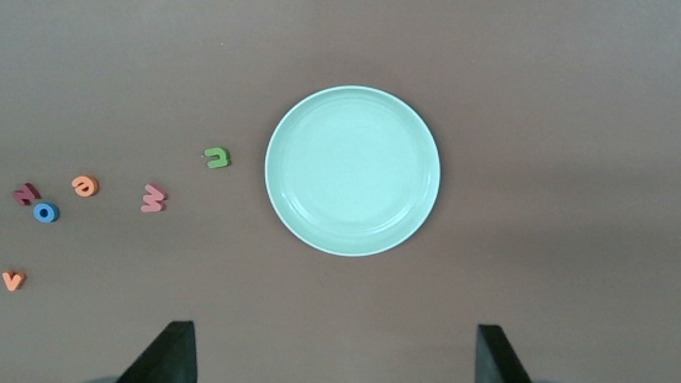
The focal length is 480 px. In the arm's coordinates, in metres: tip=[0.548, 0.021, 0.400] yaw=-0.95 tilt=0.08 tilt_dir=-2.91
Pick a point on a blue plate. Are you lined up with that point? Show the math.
Blue plate: pixel (350, 162)
Where the gripper would land: (369, 147)
Offset right in the picture ~ -0.021 m
Offset up in the picture ~ -0.018 m
Picture right, in the arm's axes = (cos(yaw), sin(yaw)) = (cos(-0.95), sin(-0.95)) = (0.582, -0.813)
Picture up, in the arm's axes = (-sin(yaw), cos(yaw)) = (0.813, 0.582)
Move = offset right * picture right + offset up * picture up = -0.021 * (0.582, -0.813) + (-0.018) * (0.813, 0.582) = (-0.027, 0.007) m
Target = tip + move = (0.548, 0.021) + (-0.027, 0.007) = (0.521, 0.028) m
Distance to move = sqrt((-0.027)**2 + 0.007**2) = 0.028 m
Lined up (within 0.02 m)? 0.028 >= 0.02, so no
